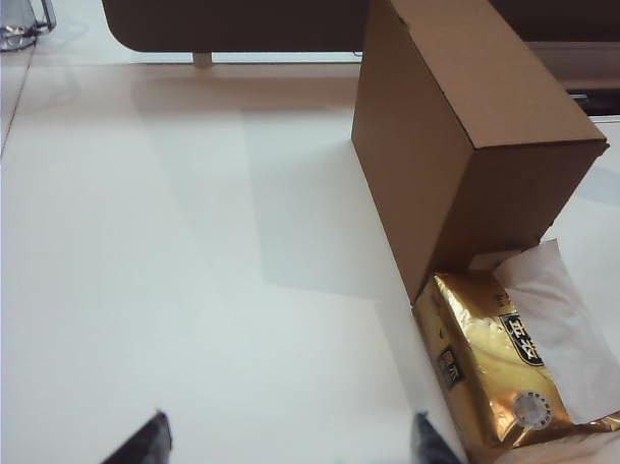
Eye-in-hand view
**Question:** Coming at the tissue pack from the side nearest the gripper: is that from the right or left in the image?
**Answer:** left

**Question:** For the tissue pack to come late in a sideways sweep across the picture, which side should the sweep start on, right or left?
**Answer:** left

